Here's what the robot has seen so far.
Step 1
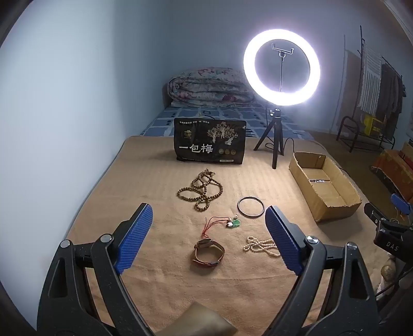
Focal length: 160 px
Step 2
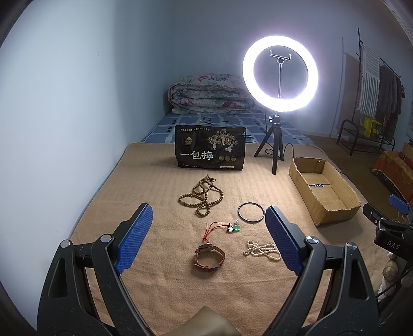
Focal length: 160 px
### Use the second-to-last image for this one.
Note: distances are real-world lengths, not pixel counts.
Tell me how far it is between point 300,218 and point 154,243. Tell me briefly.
Around 35.0cm, point to point.

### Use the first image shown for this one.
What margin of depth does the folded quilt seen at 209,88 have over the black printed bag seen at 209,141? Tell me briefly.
61.9cm, approximately.

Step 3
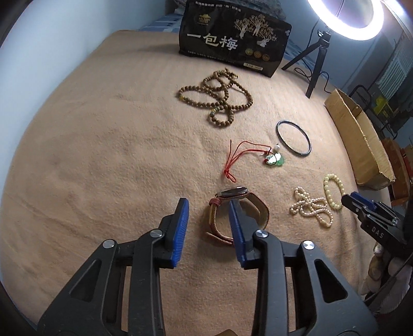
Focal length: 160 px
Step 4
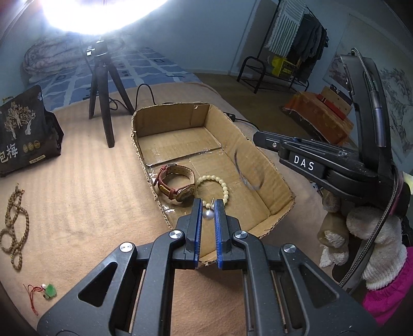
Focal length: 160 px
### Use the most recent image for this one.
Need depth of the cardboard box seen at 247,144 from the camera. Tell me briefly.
Looks like 26.9cm.

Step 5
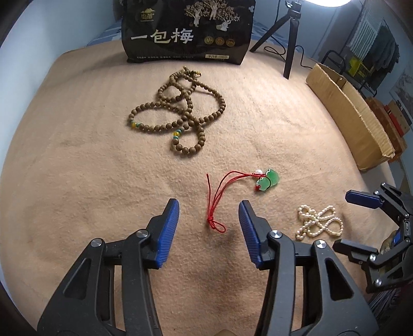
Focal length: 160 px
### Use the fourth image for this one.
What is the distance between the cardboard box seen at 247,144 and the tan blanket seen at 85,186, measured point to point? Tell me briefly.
Roughly 28.2cm in a straight line.

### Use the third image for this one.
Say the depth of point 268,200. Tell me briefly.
16.7cm or so.

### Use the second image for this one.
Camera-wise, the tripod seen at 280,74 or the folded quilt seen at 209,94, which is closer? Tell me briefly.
The tripod sits closer.

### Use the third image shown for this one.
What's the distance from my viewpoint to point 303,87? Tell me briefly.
That's 35.3cm.

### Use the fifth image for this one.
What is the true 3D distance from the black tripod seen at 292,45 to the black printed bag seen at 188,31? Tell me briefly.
Straight line: 23.0cm.

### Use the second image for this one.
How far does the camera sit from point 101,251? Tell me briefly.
Roughly 5.8cm.

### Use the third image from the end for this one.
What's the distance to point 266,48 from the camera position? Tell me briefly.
It's about 26.4cm away.

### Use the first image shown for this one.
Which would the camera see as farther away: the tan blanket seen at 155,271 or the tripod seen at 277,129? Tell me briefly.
The tripod, it's more distant.

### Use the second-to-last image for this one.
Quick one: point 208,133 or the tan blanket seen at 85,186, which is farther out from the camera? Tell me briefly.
My answer is point 208,133.

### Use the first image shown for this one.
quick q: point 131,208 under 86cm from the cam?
yep

